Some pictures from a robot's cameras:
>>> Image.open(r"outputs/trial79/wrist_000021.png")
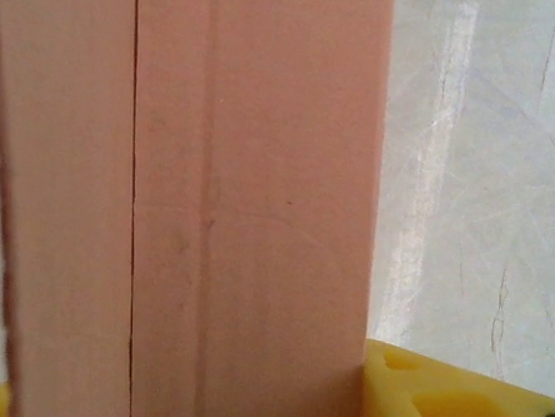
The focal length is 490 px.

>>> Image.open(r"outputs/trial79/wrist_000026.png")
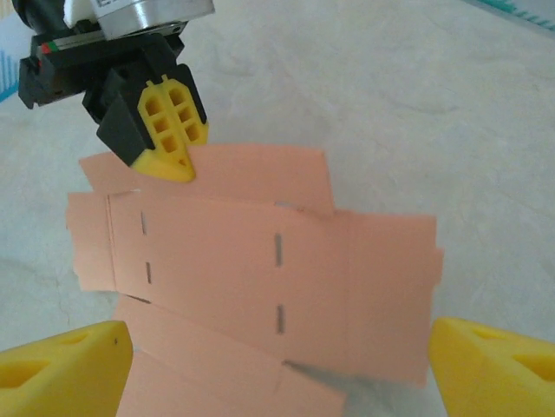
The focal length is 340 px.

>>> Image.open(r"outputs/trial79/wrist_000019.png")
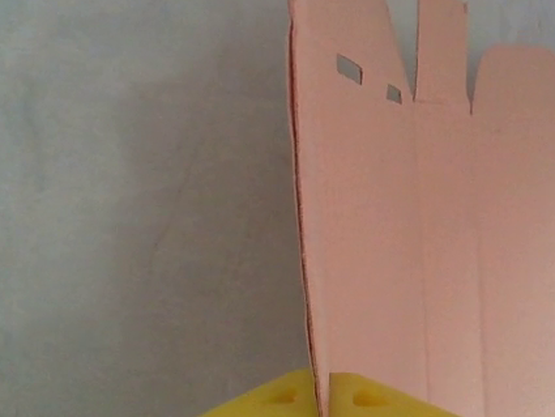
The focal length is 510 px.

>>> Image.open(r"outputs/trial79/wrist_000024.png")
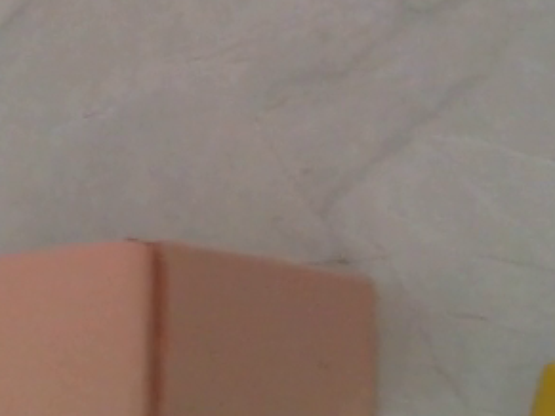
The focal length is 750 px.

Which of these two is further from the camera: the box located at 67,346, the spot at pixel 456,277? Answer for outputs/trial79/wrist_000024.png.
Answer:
The spot at pixel 456,277 is deeper.
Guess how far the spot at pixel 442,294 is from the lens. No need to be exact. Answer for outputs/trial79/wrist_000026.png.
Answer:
The spot at pixel 442,294 sits about 254 millimetres away.
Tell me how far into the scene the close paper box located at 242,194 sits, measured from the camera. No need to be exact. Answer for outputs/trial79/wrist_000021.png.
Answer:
Its depth is about 65 millimetres.
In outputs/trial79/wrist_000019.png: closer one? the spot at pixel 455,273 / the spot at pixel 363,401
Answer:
The spot at pixel 363,401 is in front.
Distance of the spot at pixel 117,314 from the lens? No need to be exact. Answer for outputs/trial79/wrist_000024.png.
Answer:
Close to 148 millimetres.
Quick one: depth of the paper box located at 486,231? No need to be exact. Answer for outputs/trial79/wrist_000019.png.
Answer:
231 millimetres from the camera.
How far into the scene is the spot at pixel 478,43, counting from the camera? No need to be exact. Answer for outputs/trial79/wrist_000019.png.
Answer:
Somewhere near 288 millimetres.
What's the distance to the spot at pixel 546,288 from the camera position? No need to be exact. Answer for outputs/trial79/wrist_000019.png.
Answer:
Looks like 246 millimetres.
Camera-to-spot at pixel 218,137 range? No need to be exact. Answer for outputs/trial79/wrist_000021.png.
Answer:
It's about 63 millimetres away.
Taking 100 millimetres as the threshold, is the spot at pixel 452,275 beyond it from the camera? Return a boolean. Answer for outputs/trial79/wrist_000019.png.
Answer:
true
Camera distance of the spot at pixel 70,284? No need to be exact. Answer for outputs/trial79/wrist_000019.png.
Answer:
Depth: 182 millimetres.
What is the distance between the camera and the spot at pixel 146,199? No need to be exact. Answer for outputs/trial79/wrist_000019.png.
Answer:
It's 198 millimetres away.
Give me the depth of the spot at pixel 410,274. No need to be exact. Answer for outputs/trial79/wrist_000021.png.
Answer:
Somewhere near 189 millimetres.
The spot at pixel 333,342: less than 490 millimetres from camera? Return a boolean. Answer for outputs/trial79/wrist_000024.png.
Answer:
true
